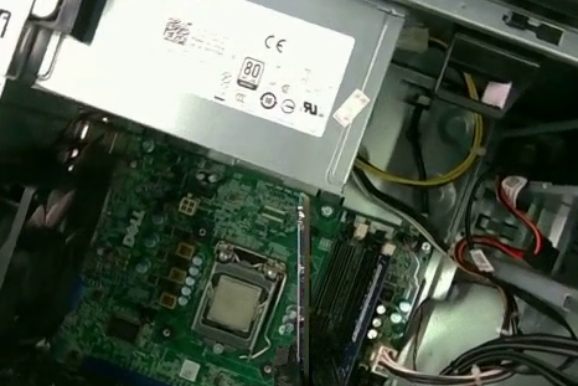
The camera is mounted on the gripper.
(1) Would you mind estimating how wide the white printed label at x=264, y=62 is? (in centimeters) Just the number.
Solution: 4.1
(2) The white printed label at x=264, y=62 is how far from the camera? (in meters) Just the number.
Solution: 0.198
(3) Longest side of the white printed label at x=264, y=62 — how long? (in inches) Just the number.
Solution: 2.9
